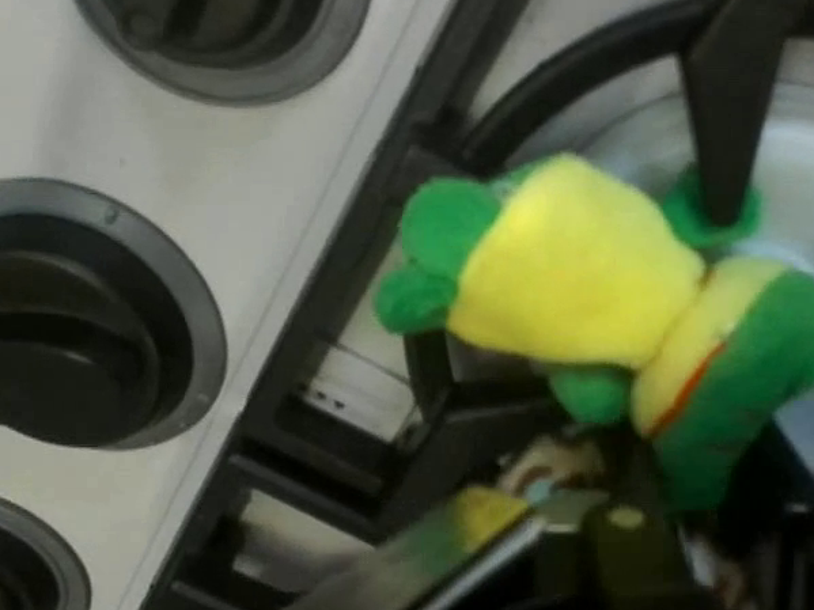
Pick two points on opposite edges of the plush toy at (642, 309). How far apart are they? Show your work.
Physical span ≈ 5.9 cm
Edges: (437, 180), (786, 400)
Span in pixels = √((786 - 437)² + (400 - 180)²) = 413 px
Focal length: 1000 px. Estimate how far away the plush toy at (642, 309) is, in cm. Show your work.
Depth = focal length · physical span / span in pixels = 1000 · 5.9 / 413 = 14.3 cm
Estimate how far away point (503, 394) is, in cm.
16.9
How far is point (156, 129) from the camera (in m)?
0.166
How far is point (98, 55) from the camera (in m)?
0.160
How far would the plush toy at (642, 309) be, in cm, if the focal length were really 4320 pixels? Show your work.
Depth = focal length · physical span / span in pixels = 4320 · 5.9 / 413 = 61.7 cm
